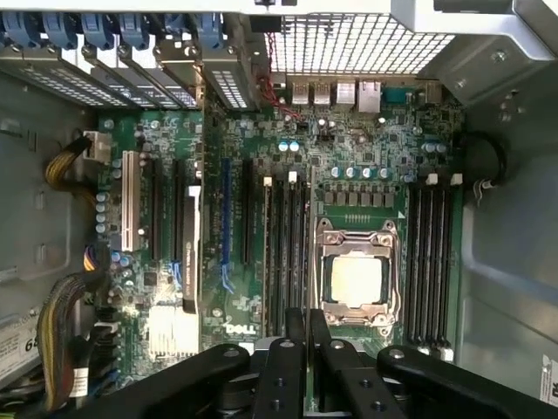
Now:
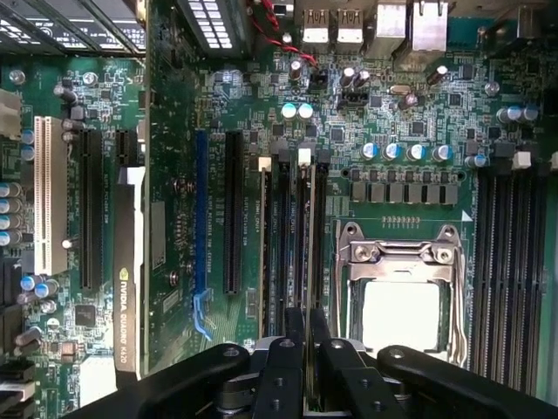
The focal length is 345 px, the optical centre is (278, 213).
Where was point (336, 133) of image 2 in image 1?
[315, 160]
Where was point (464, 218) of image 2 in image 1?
[399, 216]
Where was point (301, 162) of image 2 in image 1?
[290, 180]
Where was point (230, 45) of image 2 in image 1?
[245, 106]
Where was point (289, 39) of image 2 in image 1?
[283, 101]
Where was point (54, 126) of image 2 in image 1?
[134, 156]
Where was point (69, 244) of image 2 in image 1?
[142, 232]
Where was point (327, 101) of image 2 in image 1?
[308, 139]
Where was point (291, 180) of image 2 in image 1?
[285, 191]
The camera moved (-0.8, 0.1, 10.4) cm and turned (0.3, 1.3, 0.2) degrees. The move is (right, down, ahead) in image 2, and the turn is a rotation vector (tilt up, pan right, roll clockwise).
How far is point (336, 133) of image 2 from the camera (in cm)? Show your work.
Same point in image 1: (315, 160)
Lens distortion: small
With the camera's turn undone = (315, 160) rotated by (-0.3, -1.3, -0.2) degrees = (307, 162)
Shift in x = 307 - 336 = -29 px
Pixels from centre = 307 - 278 = 29 px
Depth = (focal length · move right - pixels from centre · move ahead) / shift = (345 · (-0.8) - 29 · 10.4) / (-29) = (-276 - 301.6) / (-29) = -577.6 / (-29) = 19.9 cm
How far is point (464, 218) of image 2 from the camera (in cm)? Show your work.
Same point in image 1: (399, 216)
Lens distortion: small
With the camera's turn undone = (399, 216) rotated by (-0.3, -1.3, -0.2) degrees = (390, 217)
Shift in x = 390 - 464 = -74 px
Pixels from centre = 390 - 278 = 112 px
Depth = (focal length · move right - pixels from centre · move ahead) / shift = (345 · (-0.8) - 112 · 10.4) / (-74) = (-276 - 1164.8) / (-74) = -1440.8 / (-74) = 19.5 cm
